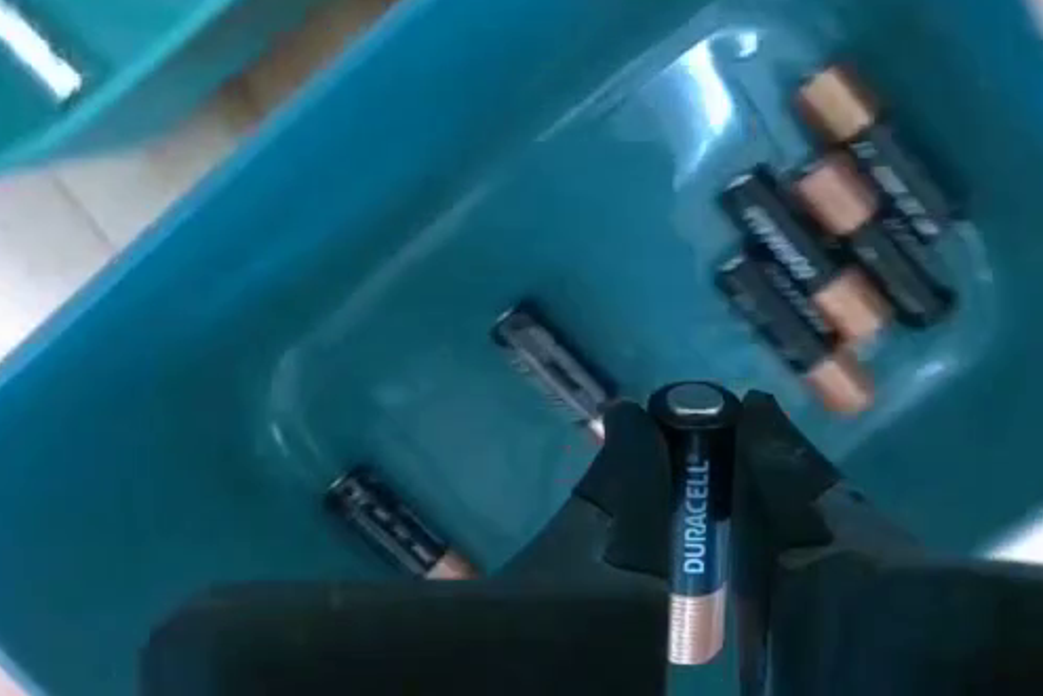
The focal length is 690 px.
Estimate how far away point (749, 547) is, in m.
0.06
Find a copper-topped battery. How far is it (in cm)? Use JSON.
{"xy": [837, 199], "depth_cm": 15.2}
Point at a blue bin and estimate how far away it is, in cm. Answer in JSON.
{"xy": [496, 167], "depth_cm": 15.9}
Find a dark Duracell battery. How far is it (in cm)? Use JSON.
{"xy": [694, 406], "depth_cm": 9.6}
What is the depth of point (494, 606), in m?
0.03
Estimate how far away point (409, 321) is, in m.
0.17
